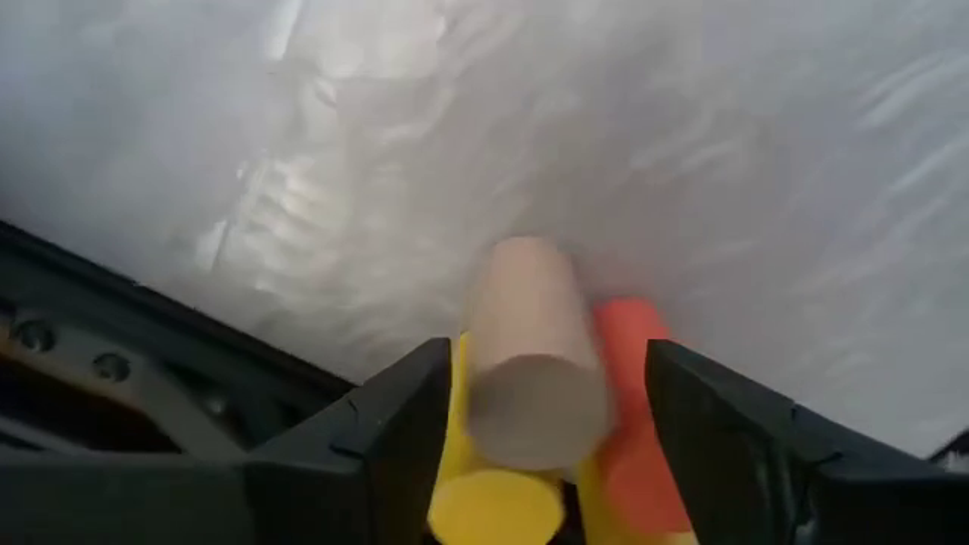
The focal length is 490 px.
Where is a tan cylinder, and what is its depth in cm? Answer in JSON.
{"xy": [539, 411], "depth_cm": 9.8}
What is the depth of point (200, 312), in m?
0.157
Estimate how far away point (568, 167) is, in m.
0.137
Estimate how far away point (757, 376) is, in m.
0.167
